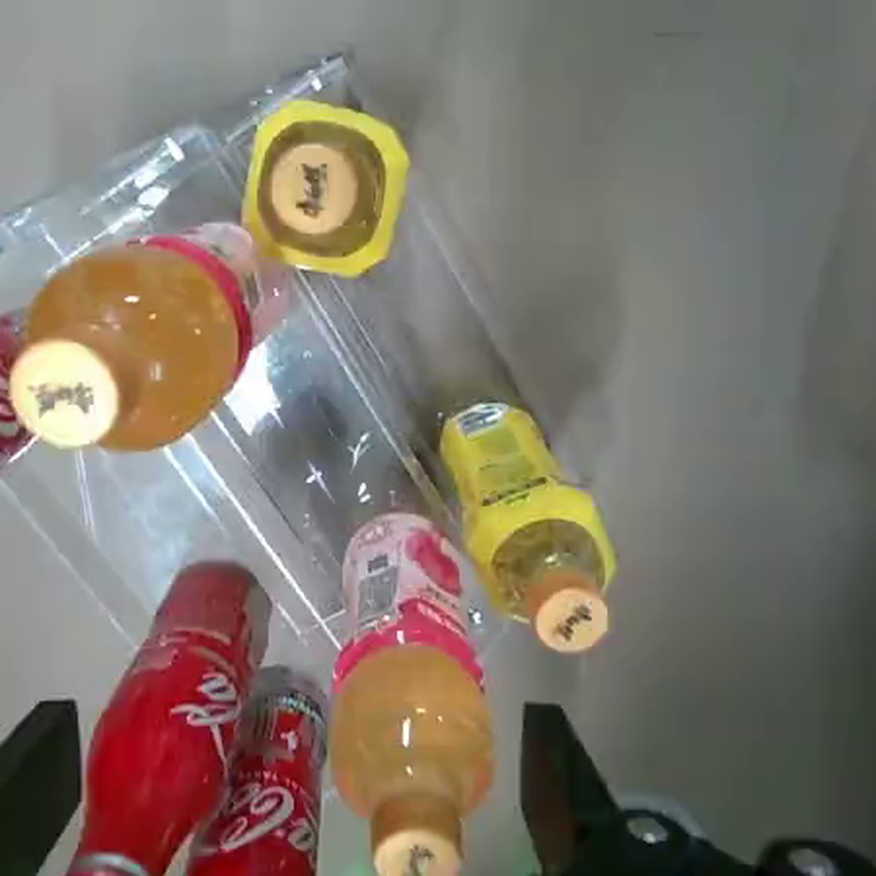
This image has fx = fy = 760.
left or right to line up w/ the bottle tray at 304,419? left
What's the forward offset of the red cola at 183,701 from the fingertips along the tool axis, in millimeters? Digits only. 108
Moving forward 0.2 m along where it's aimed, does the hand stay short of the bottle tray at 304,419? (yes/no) yes
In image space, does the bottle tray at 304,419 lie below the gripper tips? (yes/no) no
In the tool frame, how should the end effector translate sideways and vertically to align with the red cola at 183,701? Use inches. left by 2.0; down by 1.8
